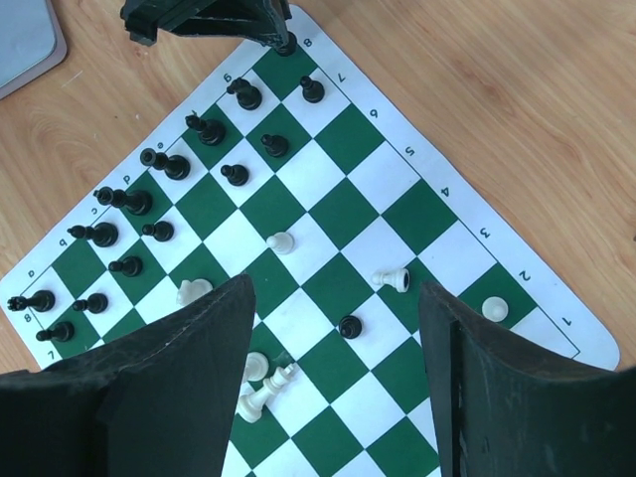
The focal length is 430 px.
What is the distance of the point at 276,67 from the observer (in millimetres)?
315

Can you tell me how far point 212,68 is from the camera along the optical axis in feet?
1.085

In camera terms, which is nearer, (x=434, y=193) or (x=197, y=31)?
(x=197, y=31)

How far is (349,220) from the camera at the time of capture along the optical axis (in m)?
0.295

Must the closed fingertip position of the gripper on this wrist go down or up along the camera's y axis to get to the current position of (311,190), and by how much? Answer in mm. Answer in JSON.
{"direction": "up", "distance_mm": 51}

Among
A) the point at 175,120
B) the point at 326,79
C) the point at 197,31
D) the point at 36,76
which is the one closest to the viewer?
the point at 197,31

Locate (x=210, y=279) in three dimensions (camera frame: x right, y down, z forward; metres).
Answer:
(-0.078, 0.030, 0.319)

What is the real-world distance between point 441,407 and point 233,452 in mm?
250

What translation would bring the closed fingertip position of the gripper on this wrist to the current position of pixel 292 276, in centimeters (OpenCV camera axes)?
(-2.3, 1.0, 15.3)

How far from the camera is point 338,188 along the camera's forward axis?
0.978 ft

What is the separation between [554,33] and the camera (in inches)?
10.53

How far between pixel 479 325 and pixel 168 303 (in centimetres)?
27.6

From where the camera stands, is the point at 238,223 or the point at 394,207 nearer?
the point at 394,207

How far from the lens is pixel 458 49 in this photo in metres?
0.283

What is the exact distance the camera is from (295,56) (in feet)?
1.024

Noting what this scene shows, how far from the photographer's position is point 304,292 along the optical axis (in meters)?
0.300

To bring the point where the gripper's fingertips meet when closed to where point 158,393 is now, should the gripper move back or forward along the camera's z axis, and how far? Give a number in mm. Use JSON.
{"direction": "back", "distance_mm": 74}

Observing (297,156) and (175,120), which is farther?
(175,120)

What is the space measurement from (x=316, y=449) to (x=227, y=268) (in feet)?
0.460

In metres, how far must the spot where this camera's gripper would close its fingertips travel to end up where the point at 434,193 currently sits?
0.157

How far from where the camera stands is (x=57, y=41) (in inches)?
13.94

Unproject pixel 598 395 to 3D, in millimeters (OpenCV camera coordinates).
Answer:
(29, 16, 41)

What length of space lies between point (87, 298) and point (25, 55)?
0.698 feet

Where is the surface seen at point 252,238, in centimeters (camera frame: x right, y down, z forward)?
(-4.6, 0.0, 31.2)

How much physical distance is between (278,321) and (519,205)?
18.1 centimetres

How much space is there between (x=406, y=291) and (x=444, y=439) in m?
0.186

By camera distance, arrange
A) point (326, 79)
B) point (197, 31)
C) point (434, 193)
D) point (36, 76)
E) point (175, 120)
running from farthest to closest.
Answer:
point (36, 76), point (175, 120), point (326, 79), point (434, 193), point (197, 31)
